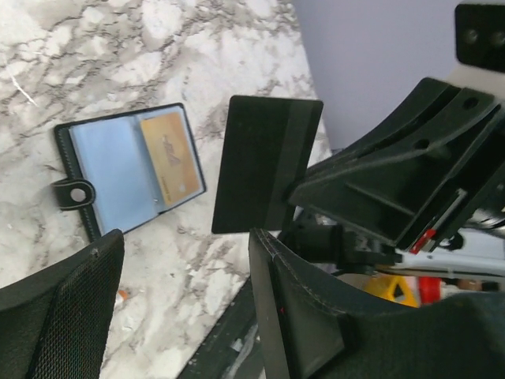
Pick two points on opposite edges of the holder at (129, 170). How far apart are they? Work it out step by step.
Real size ≈ 10.1 cm
Edges: (117, 115), (139, 226)
Apparent size = sqrt((139 - 117)^2 + (226 - 115)^2) = 113 px
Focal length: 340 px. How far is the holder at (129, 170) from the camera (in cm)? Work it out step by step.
Distance = focal length * real size / apparent size = 340 * 10.1 / 113 = 30.4 cm
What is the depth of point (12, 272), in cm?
23.6
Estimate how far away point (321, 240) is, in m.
0.528
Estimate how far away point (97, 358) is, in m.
0.111
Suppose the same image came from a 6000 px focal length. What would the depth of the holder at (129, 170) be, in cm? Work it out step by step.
Distance = focal length * real size / apparent size = 6000 * 10.1 / 113 = 536.3 cm
